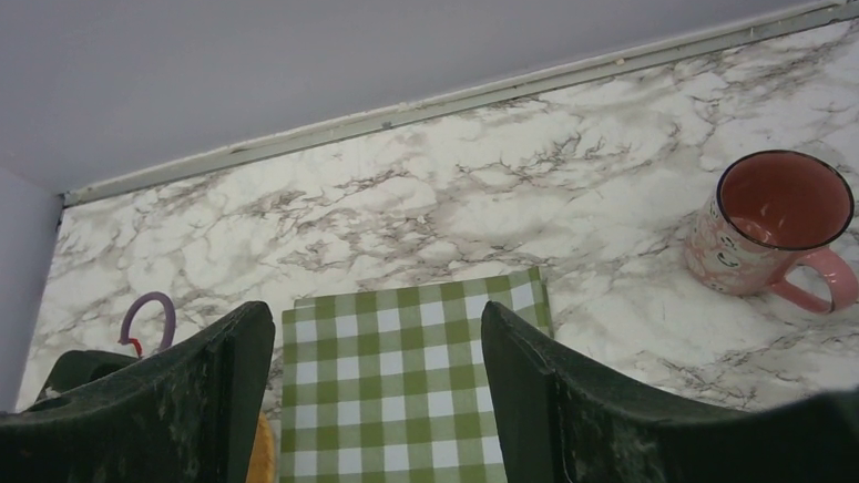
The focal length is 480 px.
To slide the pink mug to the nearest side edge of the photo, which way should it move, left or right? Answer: right
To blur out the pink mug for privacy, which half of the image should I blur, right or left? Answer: right
